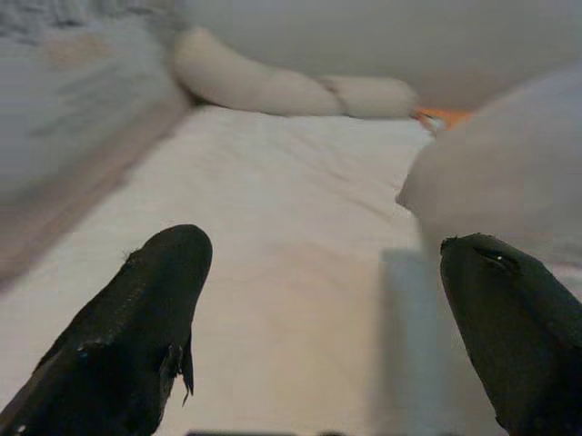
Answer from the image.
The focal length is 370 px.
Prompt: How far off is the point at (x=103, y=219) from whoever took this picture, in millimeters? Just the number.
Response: 556

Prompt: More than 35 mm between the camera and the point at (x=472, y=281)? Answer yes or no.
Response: Yes

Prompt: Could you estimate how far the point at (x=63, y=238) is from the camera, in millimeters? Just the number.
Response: 510

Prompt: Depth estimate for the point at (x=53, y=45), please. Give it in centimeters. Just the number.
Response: 54.8

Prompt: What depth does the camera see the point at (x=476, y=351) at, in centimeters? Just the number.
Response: 8.2

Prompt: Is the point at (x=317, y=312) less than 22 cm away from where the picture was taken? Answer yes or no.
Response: No

